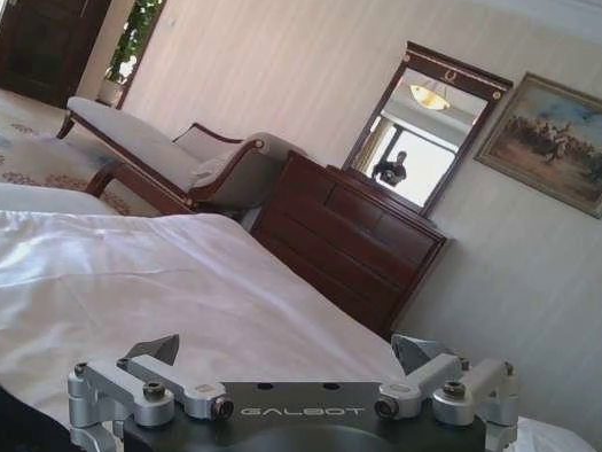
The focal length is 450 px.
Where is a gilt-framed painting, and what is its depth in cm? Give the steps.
Location: (562, 140)
Edges: (542, 190), (588, 95)
Size in the image = √((588 - 542)² + (190 - 95)²) = 106 px
Actual size ≈ 61.1 cm
Distance = focal length × actual size / size in the image = 450 × 61.1 / 106 = 259.4 cm
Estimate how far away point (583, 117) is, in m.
2.70
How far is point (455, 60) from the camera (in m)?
2.96
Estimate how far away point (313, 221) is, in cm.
301.0
